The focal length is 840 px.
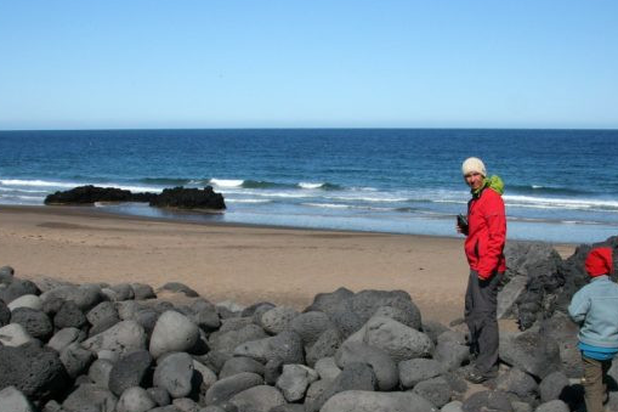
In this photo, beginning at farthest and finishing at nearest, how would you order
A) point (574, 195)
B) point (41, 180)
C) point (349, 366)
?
point (41, 180), point (574, 195), point (349, 366)

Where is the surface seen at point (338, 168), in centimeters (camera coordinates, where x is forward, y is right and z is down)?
(6473, 226, -289)

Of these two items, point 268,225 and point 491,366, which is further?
point 268,225

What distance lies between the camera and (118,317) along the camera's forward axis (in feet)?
34.1

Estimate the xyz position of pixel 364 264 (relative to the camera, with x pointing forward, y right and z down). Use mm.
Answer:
(18158, 1216, 1269)

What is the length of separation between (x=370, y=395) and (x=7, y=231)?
1867 centimetres

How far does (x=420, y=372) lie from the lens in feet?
27.7

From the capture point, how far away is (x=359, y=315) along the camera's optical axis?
32.7 ft

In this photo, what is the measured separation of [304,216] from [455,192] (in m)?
13.7

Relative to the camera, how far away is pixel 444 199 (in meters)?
39.9

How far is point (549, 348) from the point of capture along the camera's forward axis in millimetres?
8352

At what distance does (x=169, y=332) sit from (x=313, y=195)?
113 feet

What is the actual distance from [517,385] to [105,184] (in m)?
47.0

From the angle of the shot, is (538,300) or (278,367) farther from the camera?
(538,300)

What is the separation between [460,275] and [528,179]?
38.1 m

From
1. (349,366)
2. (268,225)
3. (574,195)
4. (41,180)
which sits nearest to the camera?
(349,366)

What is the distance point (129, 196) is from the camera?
39247mm

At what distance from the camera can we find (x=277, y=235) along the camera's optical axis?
2464 centimetres

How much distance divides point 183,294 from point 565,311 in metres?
6.18

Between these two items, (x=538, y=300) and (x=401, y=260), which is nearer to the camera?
(x=538, y=300)

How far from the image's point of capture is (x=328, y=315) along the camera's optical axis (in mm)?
10378

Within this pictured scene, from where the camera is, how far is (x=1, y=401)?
7.53 metres

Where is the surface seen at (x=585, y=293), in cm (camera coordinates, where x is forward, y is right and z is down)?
(691, 232, 73)
